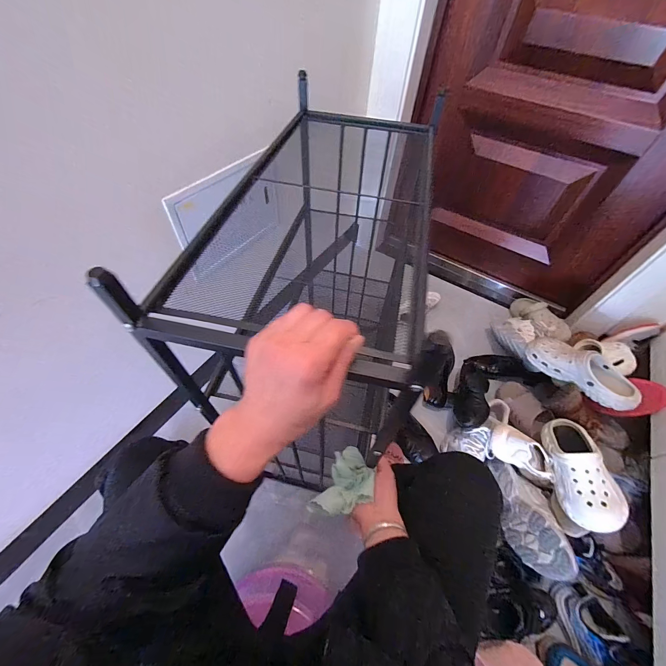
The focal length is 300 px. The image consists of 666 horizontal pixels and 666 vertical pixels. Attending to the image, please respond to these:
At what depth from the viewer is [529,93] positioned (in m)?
0.88

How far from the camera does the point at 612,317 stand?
3.259ft

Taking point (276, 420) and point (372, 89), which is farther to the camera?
point (372, 89)

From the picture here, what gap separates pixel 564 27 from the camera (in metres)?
0.76

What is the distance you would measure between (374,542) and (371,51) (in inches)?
48.20

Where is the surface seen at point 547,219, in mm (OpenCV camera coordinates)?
(772, -409, 1071)

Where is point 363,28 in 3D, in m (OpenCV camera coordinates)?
(0.088, -0.861, 0.842)

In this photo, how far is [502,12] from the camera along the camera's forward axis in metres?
0.78

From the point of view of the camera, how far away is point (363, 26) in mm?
837

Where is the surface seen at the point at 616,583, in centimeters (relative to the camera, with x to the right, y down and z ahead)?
(65.3, 57.7, 68.5)

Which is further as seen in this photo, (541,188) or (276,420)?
(541,188)

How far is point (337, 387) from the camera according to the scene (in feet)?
0.79

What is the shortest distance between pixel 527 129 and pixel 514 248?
0.42m

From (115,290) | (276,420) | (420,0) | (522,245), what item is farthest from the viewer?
(522,245)

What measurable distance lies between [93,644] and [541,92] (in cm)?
135.3

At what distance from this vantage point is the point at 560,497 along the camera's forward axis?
69.1 centimetres

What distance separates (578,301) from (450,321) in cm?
45.1

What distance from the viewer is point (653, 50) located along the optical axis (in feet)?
2.29

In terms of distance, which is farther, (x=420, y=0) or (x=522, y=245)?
(x=522, y=245)

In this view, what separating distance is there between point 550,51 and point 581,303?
789 millimetres

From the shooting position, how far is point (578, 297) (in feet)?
3.61

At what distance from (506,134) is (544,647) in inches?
54.23

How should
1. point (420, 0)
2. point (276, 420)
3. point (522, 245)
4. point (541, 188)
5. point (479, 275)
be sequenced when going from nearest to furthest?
point (276, 420) < point (420, 0) < point (541, 188) < point (522, 245) < point (479, 275)
